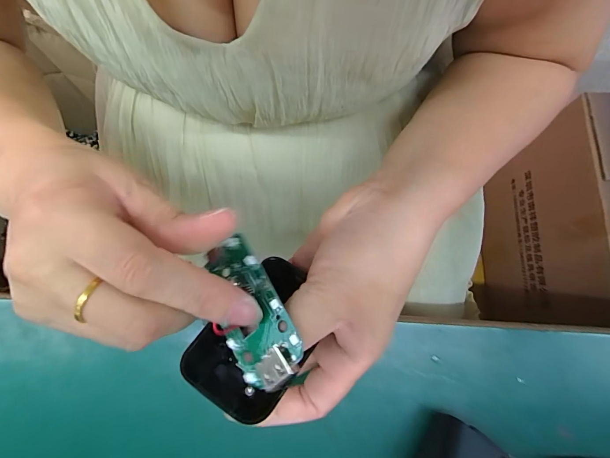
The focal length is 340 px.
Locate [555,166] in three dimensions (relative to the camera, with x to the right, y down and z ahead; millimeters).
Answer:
(525, -132, 710)

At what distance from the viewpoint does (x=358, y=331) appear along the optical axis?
0.146 metres

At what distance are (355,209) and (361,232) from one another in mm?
16

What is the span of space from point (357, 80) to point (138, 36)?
0.369 feet

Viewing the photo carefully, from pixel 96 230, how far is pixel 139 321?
36 mm

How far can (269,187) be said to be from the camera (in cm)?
27.3

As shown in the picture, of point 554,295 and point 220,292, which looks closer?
point 220,292

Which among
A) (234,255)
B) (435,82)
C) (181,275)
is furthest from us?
(435,82)

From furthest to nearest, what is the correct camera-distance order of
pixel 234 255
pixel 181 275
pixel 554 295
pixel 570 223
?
pixel 554 295
pixel 570 223
pixel 234 255
pixel 181 275

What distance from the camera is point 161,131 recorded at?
26.4 cm

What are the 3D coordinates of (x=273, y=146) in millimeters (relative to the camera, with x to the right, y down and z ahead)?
(-23, -61, 252)

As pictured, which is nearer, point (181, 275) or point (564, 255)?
point (181, 275)

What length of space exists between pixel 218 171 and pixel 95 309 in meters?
0.167

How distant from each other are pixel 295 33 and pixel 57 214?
120 mm

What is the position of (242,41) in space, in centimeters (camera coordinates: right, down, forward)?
(-2.9, -8.7, 15.7)

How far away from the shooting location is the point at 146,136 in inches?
10.87

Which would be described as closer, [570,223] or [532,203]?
[570,223]

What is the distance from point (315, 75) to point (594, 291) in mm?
674

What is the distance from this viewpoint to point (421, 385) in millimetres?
219

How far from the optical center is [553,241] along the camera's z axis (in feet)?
2.301

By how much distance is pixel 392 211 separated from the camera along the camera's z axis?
149mm

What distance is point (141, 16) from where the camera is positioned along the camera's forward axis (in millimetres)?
156

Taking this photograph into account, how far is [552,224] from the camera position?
703 mm
